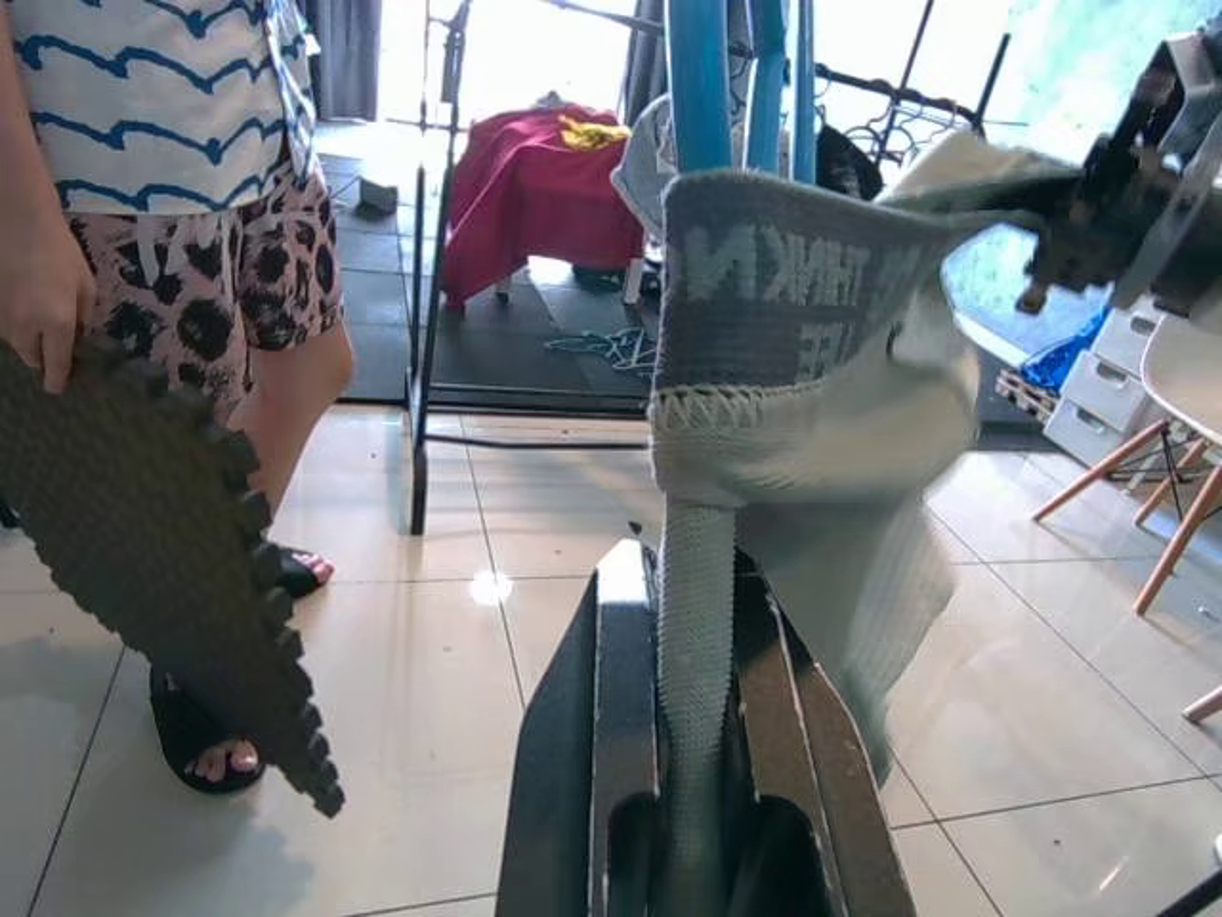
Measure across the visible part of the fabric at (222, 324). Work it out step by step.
True size ≈ 18.1 cm
Edges: (195, 214), (240, 396)
Size in pixels = √((240 − 195)² + (396 − 214)²) = 187 px
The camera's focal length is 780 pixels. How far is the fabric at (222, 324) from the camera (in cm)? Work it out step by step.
Distance from the camera = focal length × true size / size in pixels = 780 × 18.1 / 187 = 75.5 cm
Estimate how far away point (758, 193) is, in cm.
7.0
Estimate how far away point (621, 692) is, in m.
0.072
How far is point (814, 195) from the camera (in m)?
0.072
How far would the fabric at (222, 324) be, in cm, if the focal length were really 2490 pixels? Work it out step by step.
Distance from the camera = focal length × true size / size in pixels = 2490 × 18.1 / 187 = 241.0 cm
